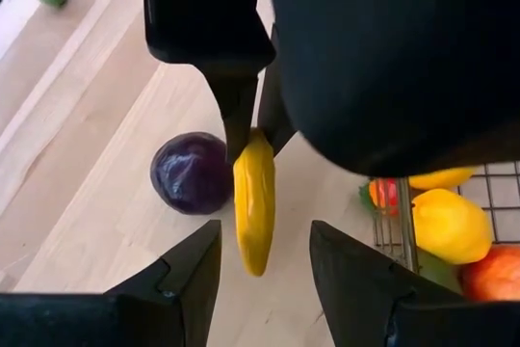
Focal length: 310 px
The yellow pepper at pixel <451, 221> appears at a camera distance of 20.7 centimetres.
The sideways correction needed to align the end effector with the yellow pepper at pixel <451, 221> is 13.3 centimetres to the right.
